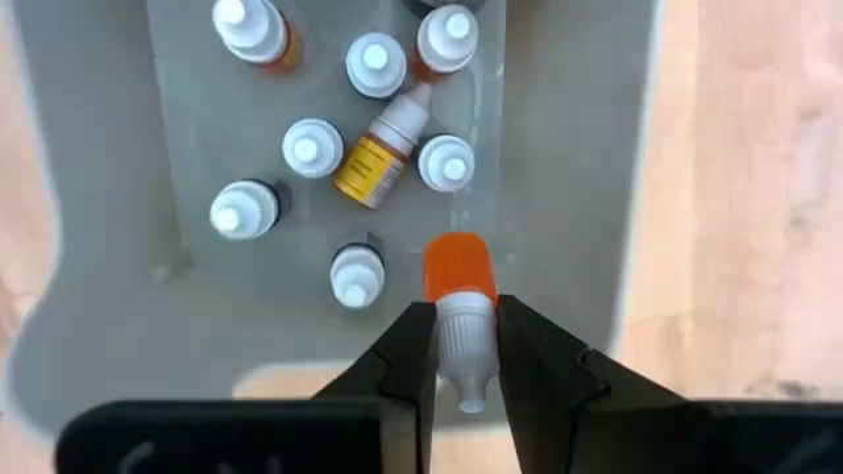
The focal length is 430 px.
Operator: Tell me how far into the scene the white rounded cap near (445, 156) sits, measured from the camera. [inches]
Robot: 5.3in.
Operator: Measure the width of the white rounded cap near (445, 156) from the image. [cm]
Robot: 1.8cm.
